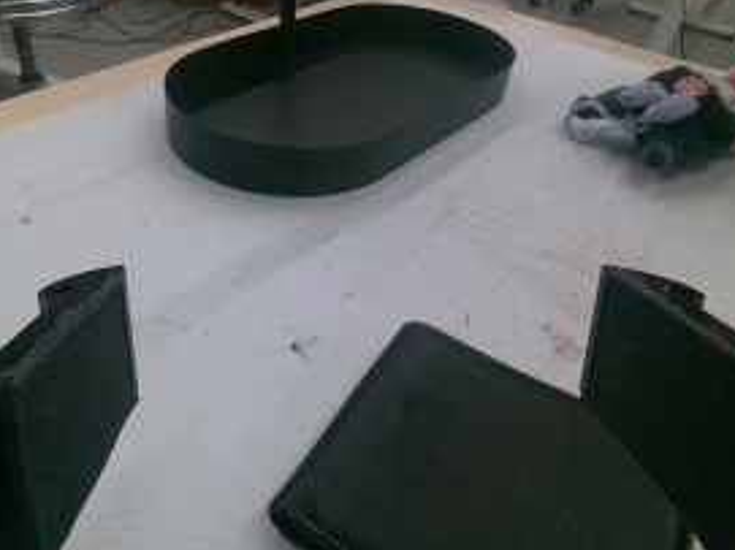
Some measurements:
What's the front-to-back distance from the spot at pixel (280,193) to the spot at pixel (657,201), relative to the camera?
5.5 cm.
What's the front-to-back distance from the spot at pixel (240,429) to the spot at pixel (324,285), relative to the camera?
6.6 cm.
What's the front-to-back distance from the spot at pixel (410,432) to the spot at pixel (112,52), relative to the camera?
181.3 cm.
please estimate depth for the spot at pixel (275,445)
20.3 cm.
